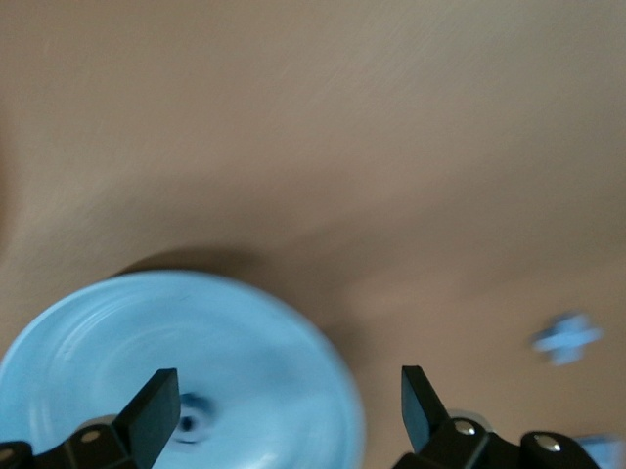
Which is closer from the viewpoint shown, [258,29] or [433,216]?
[258,29]

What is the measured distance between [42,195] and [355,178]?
16.5 cm

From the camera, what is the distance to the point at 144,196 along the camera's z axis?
199 mm

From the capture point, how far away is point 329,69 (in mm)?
186

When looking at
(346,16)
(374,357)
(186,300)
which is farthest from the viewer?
(374,357)

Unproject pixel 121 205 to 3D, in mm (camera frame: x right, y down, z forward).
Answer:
(-102, -16, 199)

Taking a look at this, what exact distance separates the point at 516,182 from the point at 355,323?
0.118 metres

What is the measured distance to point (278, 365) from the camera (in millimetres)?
219

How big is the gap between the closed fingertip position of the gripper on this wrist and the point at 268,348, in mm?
54

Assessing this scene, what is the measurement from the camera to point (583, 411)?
24.0 cm

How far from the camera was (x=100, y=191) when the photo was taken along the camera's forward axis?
197mm

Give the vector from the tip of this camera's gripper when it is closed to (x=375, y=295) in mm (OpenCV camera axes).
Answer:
(45, -26, 52)

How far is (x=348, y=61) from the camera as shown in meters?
0.186

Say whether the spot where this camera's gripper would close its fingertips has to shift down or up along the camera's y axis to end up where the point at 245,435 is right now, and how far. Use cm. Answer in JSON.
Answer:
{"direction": "down", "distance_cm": 6.1}

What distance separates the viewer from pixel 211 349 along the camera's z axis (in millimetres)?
216

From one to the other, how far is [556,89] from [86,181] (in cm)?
24.7

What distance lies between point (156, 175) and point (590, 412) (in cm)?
30.0

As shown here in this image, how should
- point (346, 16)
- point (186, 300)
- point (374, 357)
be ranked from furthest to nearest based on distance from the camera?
point (374, 357)
point (186, 300)
point (346, 16)

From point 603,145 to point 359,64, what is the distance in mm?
136

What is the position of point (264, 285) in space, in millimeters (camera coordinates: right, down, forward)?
(-28, 28, 212)

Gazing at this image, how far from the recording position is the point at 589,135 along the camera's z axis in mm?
198

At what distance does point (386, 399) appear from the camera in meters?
0.233

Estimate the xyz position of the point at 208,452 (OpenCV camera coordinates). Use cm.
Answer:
(-6.5, 13.3, 23.1)

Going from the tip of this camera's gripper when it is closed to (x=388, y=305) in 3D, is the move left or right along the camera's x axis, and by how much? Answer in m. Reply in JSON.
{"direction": "right", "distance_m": 0.053}

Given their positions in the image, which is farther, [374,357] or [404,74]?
[374,357]

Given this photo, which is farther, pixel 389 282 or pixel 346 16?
pixel 389 282

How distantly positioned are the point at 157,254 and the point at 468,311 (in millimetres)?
179
